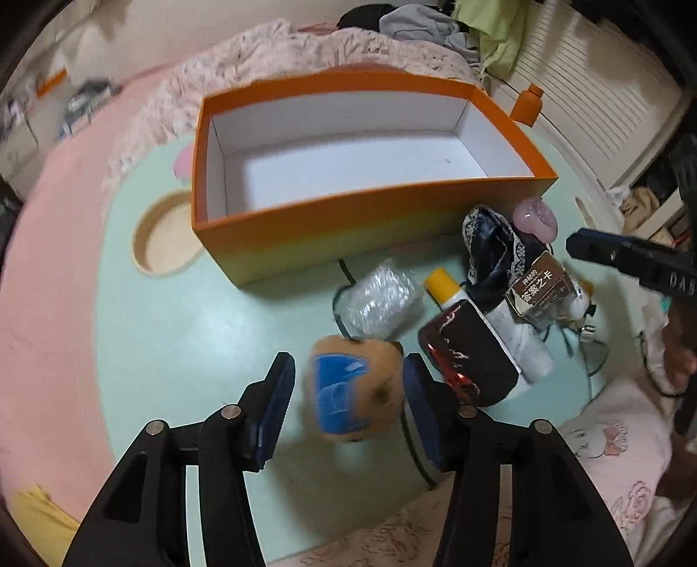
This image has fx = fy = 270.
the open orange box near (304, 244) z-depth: 14.6 centimeters
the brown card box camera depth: 13.6 centimeters
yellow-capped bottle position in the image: (453, 300)
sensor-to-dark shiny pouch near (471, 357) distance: 13.6 centimeters
